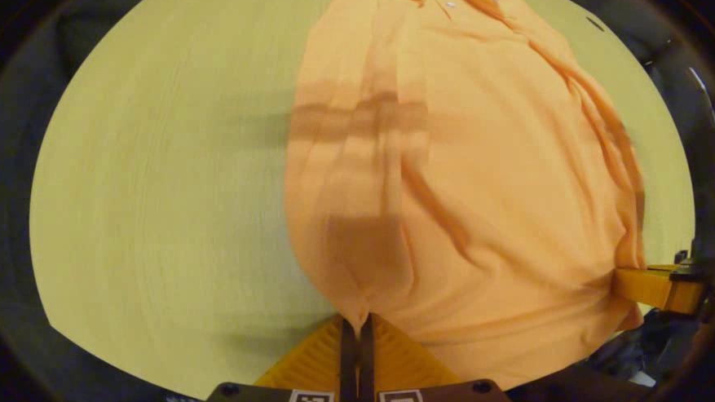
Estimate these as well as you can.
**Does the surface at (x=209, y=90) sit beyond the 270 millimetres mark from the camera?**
no

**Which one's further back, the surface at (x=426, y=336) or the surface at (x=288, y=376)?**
The surface at (x=426, y=336) lies farther out.

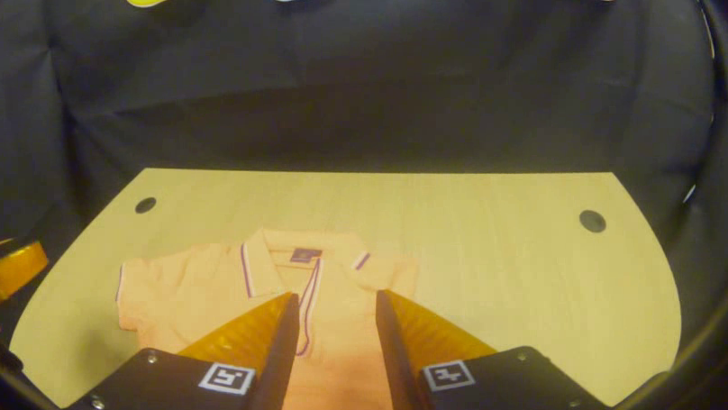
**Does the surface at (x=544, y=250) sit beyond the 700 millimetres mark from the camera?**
no

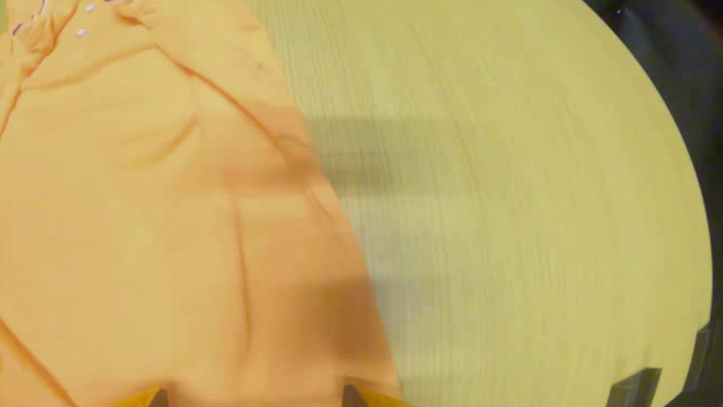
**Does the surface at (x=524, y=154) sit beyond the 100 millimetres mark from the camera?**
yes

